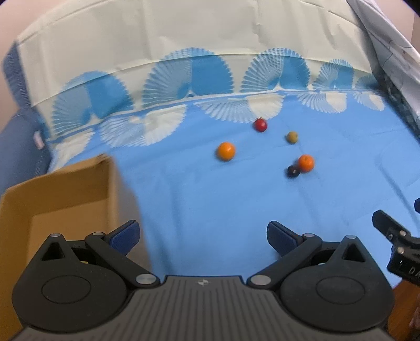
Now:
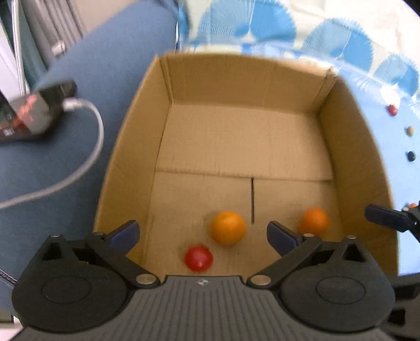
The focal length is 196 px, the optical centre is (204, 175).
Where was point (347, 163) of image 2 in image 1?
hidden
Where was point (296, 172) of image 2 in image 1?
hidden
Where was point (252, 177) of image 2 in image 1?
hidden
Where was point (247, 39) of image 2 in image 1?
[94, 121]
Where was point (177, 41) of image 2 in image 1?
[43, 146]
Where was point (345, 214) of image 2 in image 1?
hidden
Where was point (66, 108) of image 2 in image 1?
out of view
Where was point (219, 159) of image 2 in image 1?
hidden
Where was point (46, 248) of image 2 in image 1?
on the gripper
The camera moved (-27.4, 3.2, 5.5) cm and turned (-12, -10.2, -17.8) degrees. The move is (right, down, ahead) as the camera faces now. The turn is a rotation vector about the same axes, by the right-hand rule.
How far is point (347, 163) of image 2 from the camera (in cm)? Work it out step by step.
Same point in image 1: hidden, so can't triangulate
Depth ≈ 21.6 cm
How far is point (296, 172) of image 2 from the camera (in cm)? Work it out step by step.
Same point in image 1: hidden, so can't triangulate
Depth ≈ 25.8 cm
